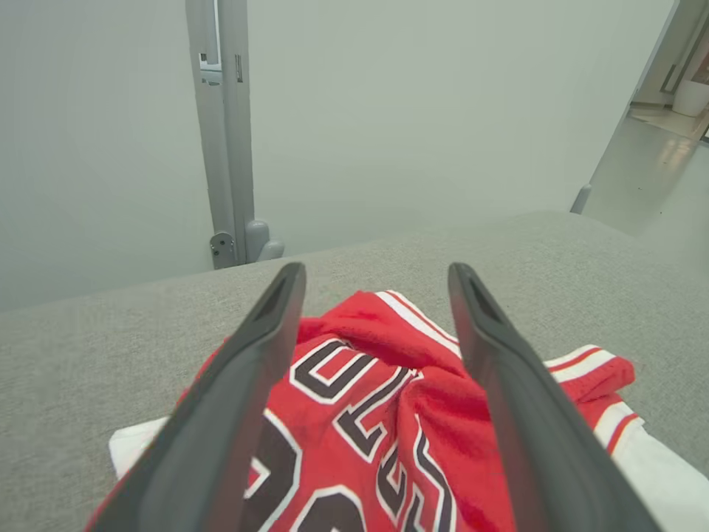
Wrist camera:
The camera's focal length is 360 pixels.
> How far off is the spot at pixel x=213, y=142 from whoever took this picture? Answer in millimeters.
522 mm
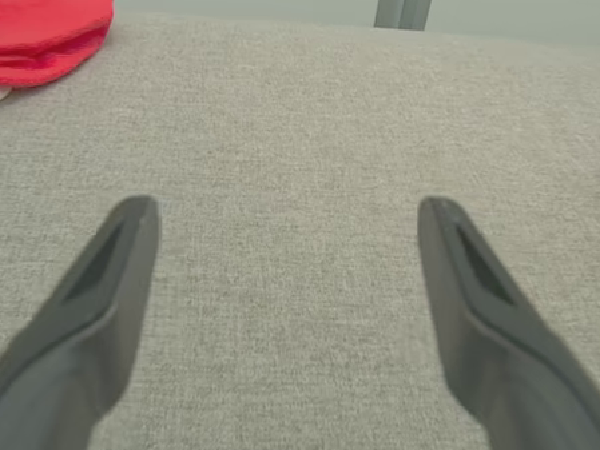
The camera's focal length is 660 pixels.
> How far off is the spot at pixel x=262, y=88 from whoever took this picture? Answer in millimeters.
364 mm
